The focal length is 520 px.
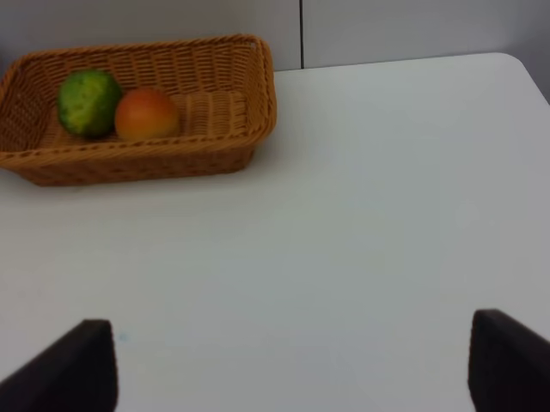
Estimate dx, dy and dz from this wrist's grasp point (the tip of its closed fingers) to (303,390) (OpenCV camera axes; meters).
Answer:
(0.017, 0.096, 0.245)

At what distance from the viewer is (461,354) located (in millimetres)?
374

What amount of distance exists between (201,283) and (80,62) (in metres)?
0.292

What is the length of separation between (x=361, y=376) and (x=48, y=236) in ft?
1.025

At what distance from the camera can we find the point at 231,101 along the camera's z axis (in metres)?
0.583

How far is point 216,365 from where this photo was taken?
38.5 centimetres

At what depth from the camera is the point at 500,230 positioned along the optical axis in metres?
0.443

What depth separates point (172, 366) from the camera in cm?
38.7

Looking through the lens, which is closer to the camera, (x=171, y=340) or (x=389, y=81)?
(x=171, y=340)

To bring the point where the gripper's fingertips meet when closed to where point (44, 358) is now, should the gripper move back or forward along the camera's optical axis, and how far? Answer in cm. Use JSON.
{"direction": "back", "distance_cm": 2.2}

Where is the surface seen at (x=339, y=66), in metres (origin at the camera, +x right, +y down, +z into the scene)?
(0.081, -0.174, 0.631)

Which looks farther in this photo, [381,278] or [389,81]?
[389,81]

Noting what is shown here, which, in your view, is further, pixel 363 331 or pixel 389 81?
pixel 389 81

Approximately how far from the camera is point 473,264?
423 millimetres

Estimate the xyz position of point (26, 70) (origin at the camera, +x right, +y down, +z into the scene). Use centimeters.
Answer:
(-26.0, -14.6, 55.0)

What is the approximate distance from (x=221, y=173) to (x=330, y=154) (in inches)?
4.44

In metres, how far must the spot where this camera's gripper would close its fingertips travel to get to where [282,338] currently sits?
0.282

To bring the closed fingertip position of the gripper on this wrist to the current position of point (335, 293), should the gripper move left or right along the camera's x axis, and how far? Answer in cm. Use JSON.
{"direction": "right", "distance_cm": 4.5}

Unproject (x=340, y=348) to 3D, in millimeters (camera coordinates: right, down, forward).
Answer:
(50, 103, 383)

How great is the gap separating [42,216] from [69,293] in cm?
10.5

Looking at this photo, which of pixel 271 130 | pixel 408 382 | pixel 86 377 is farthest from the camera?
pixel 271 130

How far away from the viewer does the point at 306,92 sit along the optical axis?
60.3 cm

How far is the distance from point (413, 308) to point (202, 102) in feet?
1.081

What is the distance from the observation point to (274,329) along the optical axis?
0.400 m

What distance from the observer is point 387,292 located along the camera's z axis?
41.2 centimetres

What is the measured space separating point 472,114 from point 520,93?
6.5 cm

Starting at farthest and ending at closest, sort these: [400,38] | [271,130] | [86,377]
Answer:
[400,38] > [271,130] > [86,377]
